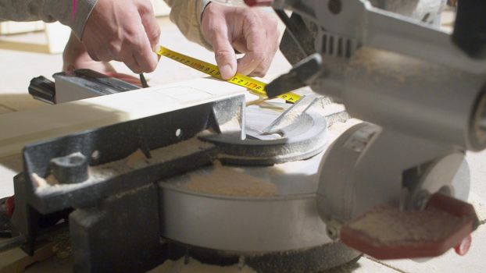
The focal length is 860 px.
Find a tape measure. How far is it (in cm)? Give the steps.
Position in the image: (216, 74)
Endpoints: (159, 49), (296, 101)
Size in pixels = √((296 - 159)² + (101 - 49)²) = 147 px
True size ≈ 19.0 cm
Depth = focal length · true size / size in pixels = 860 · 19.0 / 147 = 111.2 cm
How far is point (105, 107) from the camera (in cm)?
87.0
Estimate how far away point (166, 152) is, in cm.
76.2
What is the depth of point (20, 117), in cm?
88.3
